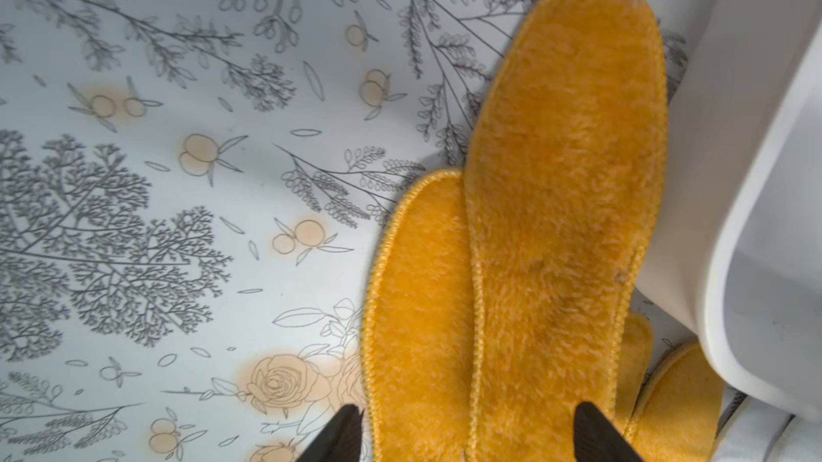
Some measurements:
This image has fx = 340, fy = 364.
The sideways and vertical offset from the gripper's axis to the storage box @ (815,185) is 216 mm right and 13 mm up.
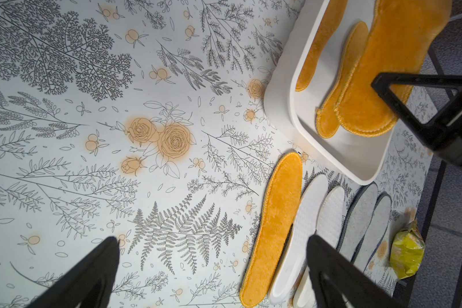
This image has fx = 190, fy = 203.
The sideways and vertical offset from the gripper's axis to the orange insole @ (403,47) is 204 mm right and 73 mm up.
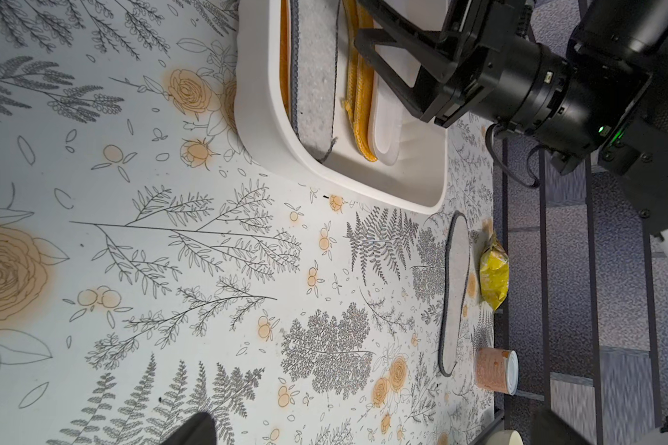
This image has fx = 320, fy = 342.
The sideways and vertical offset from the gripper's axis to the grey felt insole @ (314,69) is 51 mm left and 85 mm up.
